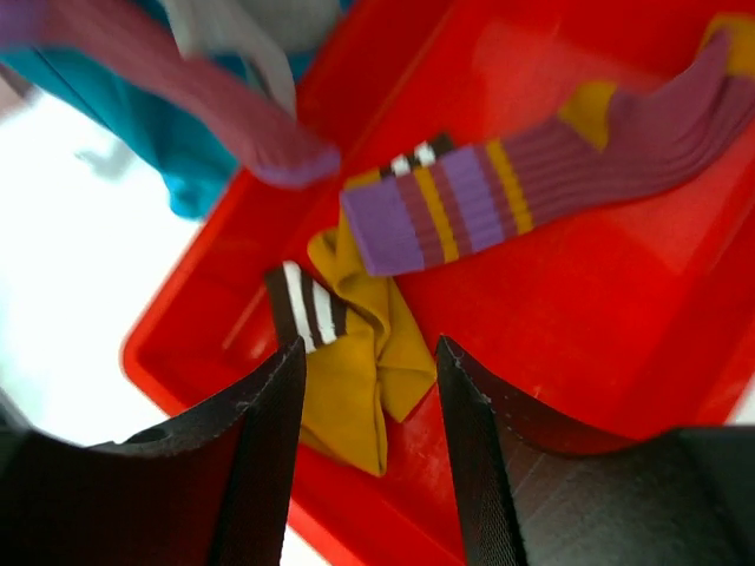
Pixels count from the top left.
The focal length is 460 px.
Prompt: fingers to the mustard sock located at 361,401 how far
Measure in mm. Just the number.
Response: 151

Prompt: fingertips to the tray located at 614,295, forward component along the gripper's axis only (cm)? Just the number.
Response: 10.0

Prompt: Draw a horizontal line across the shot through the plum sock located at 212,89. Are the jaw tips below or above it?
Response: Below.

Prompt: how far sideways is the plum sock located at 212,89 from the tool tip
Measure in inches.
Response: 3.1 left

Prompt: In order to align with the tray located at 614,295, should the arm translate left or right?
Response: right

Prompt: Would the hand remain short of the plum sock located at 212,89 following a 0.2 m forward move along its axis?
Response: No.

